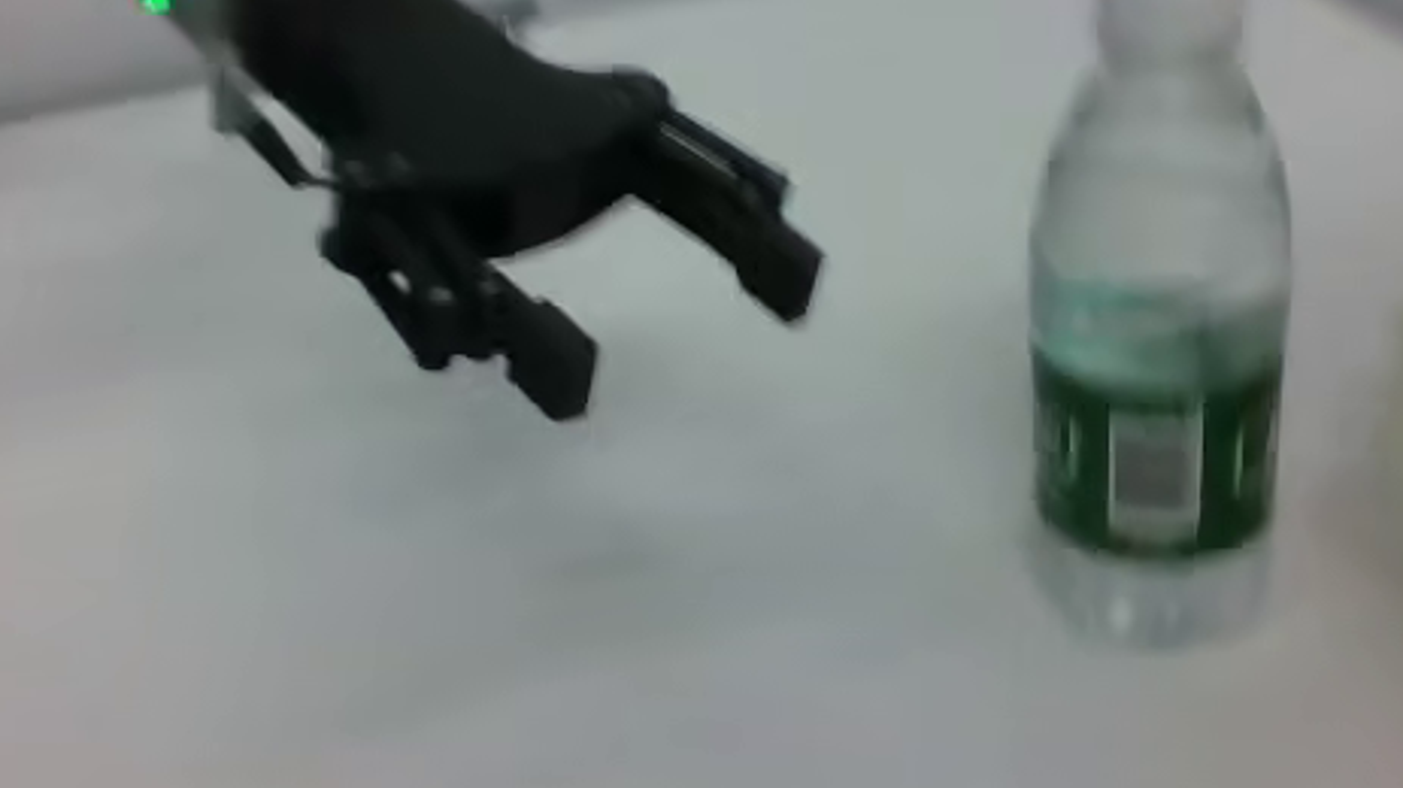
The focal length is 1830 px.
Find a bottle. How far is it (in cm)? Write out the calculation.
Position in the image: (1165, 207)
Opposite edges: (1034, 283), (1289, 283)
Size in pixels = 1289 - 1034 = 255 px
True size ~ 5.8 cm
Depth = focal length * true size / size in pixels = 1830 * 5.8 / 255 = 41.6 cm
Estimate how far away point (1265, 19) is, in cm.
80.8
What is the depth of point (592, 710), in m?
0.466
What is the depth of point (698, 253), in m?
0.666
